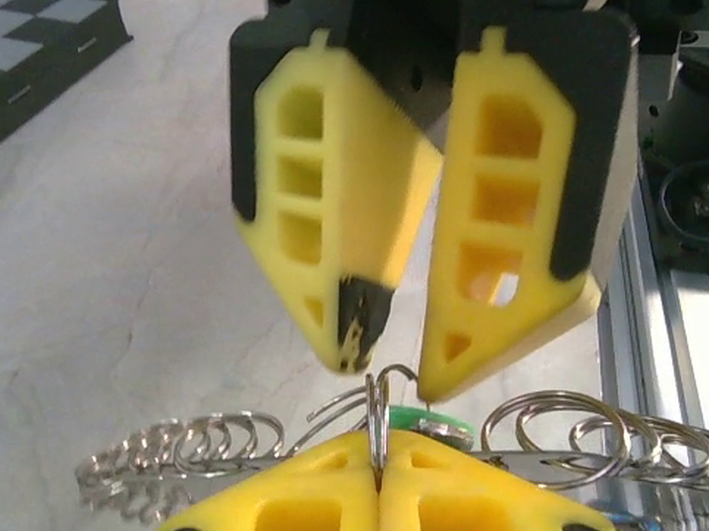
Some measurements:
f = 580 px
Depth to the spot at pixel (x=325, y=179), please. [cm]
10.5
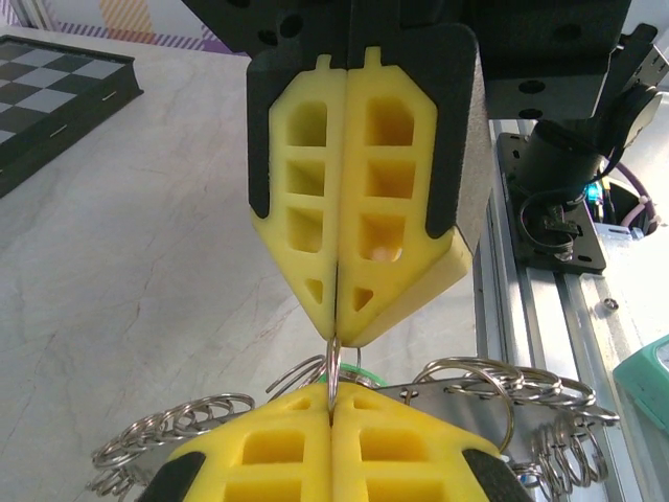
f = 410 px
Depth to the spot at pixel (x=389, y=348), please. [cm]
27.6
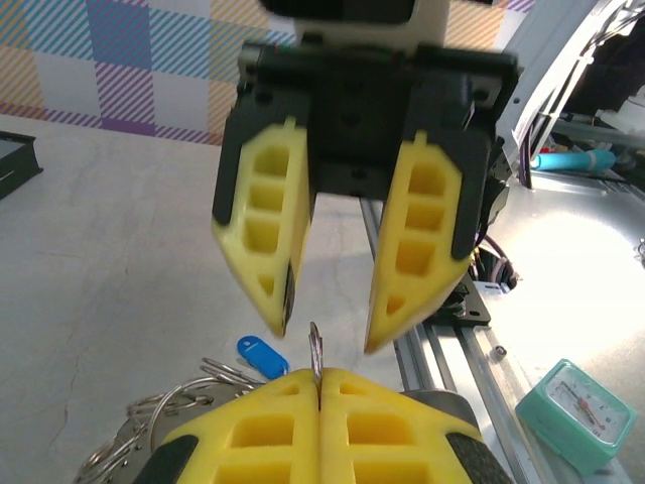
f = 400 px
Depth to the spot at pixel (x=511, y=330), please. [cm]
39.1
